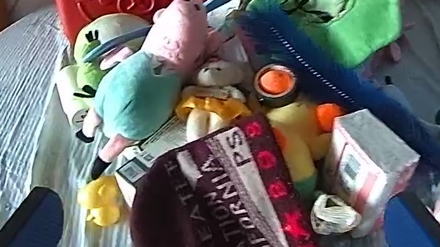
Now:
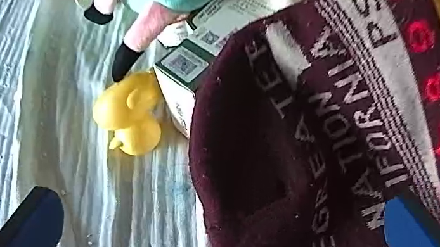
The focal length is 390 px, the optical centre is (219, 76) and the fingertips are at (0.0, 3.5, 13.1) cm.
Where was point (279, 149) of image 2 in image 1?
[182, 224]
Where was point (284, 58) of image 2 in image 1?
[187, 171]
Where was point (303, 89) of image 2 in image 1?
[199, 190]
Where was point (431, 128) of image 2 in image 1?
[278, 215]
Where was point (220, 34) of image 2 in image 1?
[154, 156]
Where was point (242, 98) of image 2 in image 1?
[161, 193]
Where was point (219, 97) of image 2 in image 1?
[147, 192]
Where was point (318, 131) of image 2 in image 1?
[208, 215]
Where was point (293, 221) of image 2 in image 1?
out of view
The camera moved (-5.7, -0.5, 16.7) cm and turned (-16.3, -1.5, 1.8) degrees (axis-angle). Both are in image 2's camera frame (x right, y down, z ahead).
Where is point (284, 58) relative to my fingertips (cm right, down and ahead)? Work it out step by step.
Same point in image 1: (187, 171)
Lens distortion: small
Without the rotation = (187, 171) rotated by (16.3, 1.5, -1.8) degrees = (199, 59)
Disparity in x = 199 - 284 = -85 px
Pixels from centre = 199 - 219 = -20 px
Depth = (focal length · move right - pixels from centre · move ahead) / disparity = (390 · (-5.7) - (-20) · 16.7) / (-85) = (-2223 - (-334)) / (-85) = -1889 / (-85) = 22.2 cm
Right of the camera = (x - centre x) · depth / focal length = (284 - 219) · 22.2 / 390 = 3.7 cm
Down from the camera = (y - centre y) · depth / focal length = (58 - 76) · 22.2 / 390 = -1.0 cm
From the fingertips = (right, down, depth) - fingertips = (3.7, -1.0, 22.2) - (0.0, 3.5, 13.1) = (3.7, -4.5, 9.1) cm
Would the fingertips close on that exact spot? no
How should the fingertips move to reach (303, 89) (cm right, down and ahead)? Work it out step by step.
Same point in image 1: (199, 190)
Lens distortion: small
Without the rotation = (199, 190) rotated by (16.3, 1.5, -1.8) degrees = (212, 76)
Disparity in x = 212 - 303 = -91 px
Pixels from centre = 212 - 219 = -7 px
Depth = (focal length · move right - pixels from centre · move ahead) / disparity = (390 · (-5.7) - (-7) · 16.7) / (-91) = (-2223 - (-116.9)) / (-91) = -2106.1 / (-91) = 23.1 cm
Right of the camera = (x - centre x) · depth / focal length = (303 - 219) · 23.1 / 390 = 5.0 cm
Down from the camera = (y - centre y) · depth / focal length = (89 - 76) · 23.1 / 390 = 0.8 cm
From the fingertips = (right, down, depth) - fingertips = (5.0, 0.8, 23.1) - (0.0, 3.5, 13.1) = (5.0, -2.7, 10.0) cm
Would the fingertips close on that exact spot? no
